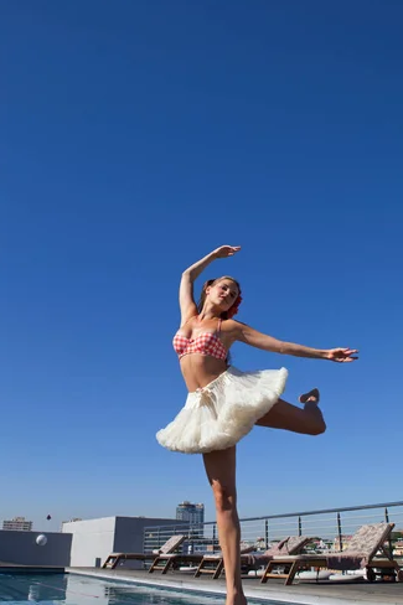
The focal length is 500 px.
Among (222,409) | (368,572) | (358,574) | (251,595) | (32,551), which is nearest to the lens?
(222,409)

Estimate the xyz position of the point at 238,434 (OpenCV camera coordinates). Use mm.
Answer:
(208, 732, 2764)

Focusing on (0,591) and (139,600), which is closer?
(139,600)

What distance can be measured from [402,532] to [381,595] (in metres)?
4.23

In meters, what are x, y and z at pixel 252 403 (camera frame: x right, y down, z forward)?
(0.28, 0.55, 2.73)

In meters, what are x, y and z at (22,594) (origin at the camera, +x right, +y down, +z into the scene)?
(-2.82, 4.62, 8.01)

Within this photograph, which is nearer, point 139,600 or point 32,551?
point 139,600

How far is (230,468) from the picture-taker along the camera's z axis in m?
2.85

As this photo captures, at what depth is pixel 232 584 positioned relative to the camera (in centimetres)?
266

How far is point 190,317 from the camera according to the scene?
3.29m

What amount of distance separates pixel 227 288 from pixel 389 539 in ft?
26.3

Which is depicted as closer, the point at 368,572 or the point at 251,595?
the point at 251,595

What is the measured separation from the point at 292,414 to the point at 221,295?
2.86 ft

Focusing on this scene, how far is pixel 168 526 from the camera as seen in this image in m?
16.8

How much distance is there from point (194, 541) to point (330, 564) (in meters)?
9.12

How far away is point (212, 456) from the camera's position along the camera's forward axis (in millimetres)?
2866

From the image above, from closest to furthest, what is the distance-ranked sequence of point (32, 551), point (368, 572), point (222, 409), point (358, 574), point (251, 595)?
1. point (222, 409)
2. point (251, 595)
3. point (368, 572)
4. point (358, 574)
5. point (32, 551)

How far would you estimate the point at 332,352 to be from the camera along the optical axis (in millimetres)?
2801

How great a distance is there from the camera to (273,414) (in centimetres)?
286

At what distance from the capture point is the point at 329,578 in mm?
8956

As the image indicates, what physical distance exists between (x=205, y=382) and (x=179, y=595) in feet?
19.7

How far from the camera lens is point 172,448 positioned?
302 centimetres

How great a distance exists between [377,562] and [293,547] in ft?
5.71
